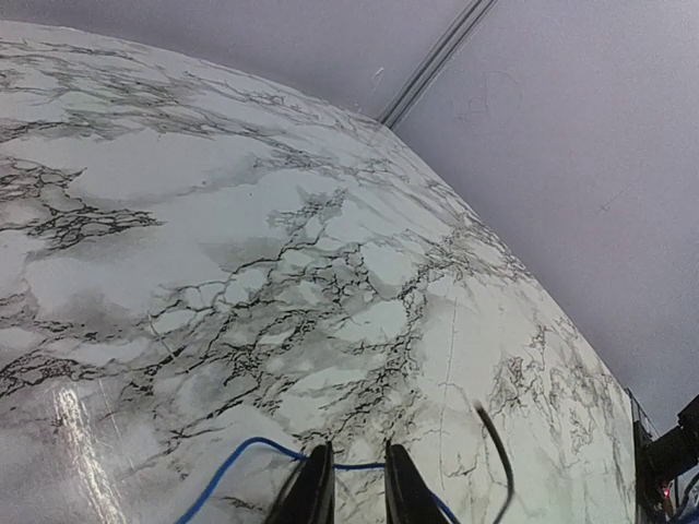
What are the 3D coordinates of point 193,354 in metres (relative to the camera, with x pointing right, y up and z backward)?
(-0.064, -0.033, -0.133)

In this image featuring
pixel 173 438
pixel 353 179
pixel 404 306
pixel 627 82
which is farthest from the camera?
pixel 627 82

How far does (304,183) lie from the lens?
29.5 centimetres

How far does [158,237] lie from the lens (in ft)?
0.532

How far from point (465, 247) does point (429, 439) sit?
0.302 m

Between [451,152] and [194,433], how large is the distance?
0.700 meters

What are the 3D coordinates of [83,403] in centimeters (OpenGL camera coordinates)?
(-8.8, -4.3, -9.1)

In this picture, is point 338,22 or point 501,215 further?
point 501,215

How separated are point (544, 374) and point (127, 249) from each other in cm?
35.3

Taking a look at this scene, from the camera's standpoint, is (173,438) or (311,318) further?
(311,318)

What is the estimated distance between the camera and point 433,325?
0.256 metres

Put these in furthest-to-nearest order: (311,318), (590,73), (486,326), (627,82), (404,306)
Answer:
1. (590,73)
2. (627,82)
3. (486,326)
4. (404,306)
5. (311,318)

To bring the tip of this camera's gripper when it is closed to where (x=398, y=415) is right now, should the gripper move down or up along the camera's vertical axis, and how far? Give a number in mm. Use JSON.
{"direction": "down", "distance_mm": 20}

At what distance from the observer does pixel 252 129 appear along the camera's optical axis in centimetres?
31.8

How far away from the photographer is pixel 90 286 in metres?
0.121

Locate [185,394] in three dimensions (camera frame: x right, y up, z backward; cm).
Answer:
(-6.2, -4.5, -11.9)

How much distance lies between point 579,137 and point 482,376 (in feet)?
1.734

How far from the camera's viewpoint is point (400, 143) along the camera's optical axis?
668mm

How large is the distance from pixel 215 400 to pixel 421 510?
0.091m

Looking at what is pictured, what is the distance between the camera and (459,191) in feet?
2.277

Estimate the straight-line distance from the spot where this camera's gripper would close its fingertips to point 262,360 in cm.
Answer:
7.3

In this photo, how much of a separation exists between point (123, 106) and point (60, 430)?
0.235 metres

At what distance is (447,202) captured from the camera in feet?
1.794

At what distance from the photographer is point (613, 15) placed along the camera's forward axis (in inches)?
18.16

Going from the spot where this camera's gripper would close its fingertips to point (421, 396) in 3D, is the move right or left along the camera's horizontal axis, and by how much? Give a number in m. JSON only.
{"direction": "right", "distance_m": 0.035}

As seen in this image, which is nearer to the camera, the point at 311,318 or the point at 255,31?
the point at 311,318

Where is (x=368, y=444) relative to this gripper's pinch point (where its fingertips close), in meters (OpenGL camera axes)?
(0.004, -0.024, -0.058)
